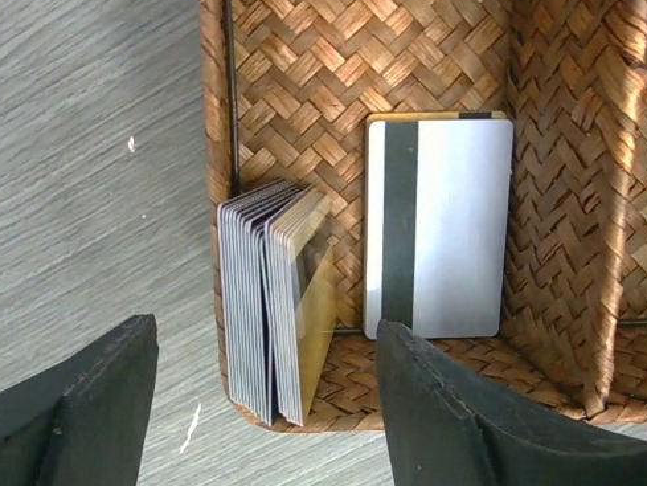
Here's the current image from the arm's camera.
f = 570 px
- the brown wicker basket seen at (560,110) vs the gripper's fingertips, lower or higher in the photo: higher
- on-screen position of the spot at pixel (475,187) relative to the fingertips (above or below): above
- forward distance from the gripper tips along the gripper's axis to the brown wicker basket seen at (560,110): 0.065 m
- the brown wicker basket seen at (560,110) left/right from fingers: 0.092 m right
